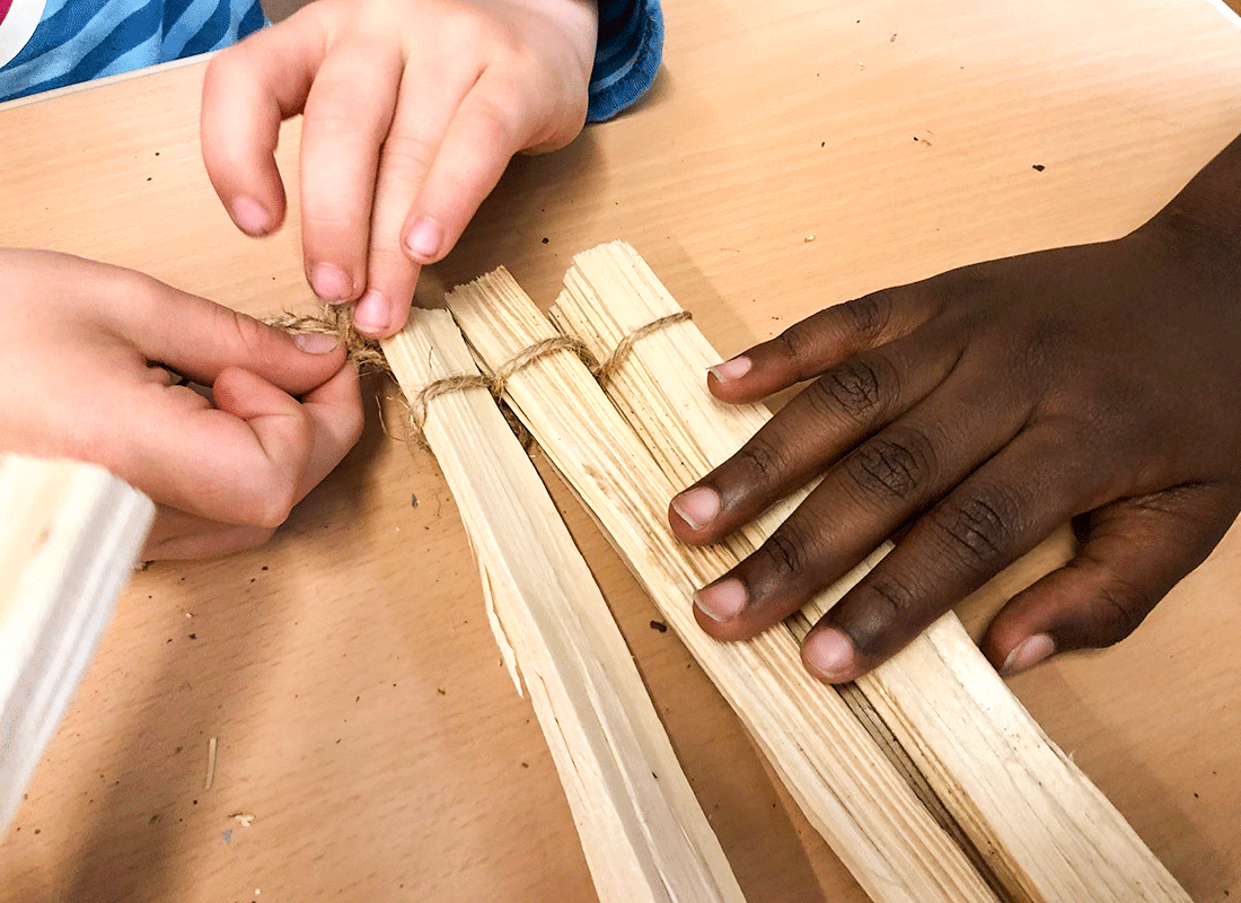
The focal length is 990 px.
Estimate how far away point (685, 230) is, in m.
0.266
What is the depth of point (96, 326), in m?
0.196
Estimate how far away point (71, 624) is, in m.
0.146
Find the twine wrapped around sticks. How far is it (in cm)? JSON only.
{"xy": [461, 383], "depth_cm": 22.1}
